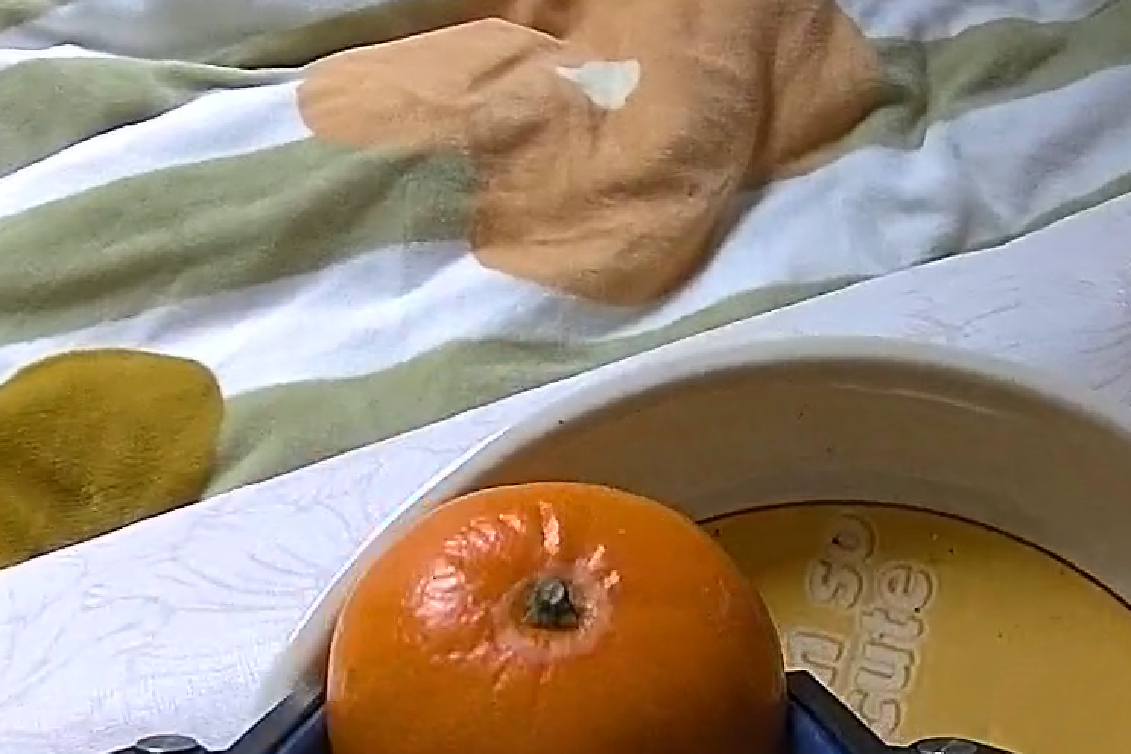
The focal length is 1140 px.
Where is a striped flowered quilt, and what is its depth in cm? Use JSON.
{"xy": [57, 140], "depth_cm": 53.3}
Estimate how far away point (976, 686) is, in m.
0.19
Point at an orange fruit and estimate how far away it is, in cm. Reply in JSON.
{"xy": [555, 695], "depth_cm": 11.8}
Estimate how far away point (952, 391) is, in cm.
19.3
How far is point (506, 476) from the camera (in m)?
0.18
